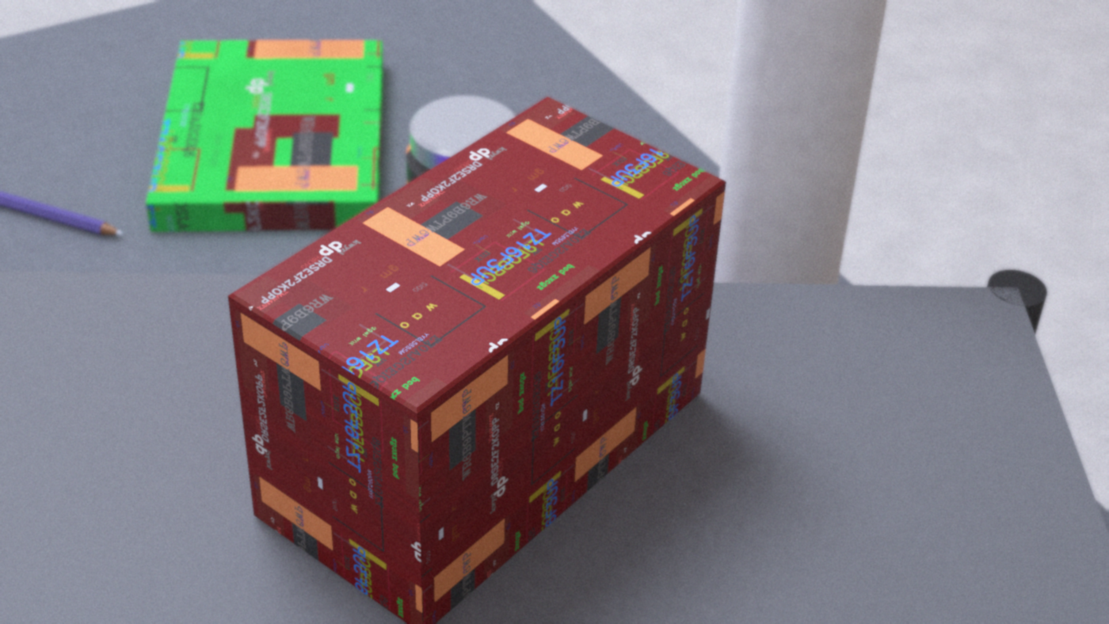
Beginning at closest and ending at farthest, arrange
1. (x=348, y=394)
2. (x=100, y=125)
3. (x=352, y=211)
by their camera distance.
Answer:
(x=348, y=394)
(x=352, y=211)
(x=100, y=125)

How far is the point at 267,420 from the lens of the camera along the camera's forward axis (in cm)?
41.5

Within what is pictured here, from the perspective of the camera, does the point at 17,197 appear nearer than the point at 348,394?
No

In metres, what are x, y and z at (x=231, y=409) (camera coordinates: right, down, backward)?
(-0.093, 0.028, -0.479)

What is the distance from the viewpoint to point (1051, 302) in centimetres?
205.0

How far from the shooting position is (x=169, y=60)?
1.142 m

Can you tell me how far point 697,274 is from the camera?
45.3 centimetres

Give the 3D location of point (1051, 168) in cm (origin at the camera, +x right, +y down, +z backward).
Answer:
(68.3, -19.8, -227.6)

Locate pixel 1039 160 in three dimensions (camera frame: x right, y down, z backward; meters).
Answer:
(0.671, -0.210, -2.290)

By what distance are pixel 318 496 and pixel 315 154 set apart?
62.8cm

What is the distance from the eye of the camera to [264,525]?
1.461 feet

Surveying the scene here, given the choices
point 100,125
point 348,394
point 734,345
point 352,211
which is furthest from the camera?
point 100,125

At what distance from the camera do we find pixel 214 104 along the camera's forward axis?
3.482 ft

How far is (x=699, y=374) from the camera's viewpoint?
484mm

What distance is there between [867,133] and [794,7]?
1.818m

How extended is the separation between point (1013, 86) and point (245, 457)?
2.147 metres

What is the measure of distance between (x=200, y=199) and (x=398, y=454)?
24.93 inches

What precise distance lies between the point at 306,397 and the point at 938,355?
20.9 centimetres

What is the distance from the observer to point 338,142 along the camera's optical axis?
3.389ft

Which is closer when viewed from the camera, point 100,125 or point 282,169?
point 282,169

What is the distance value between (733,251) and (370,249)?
246 mm

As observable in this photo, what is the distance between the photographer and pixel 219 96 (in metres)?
1.069
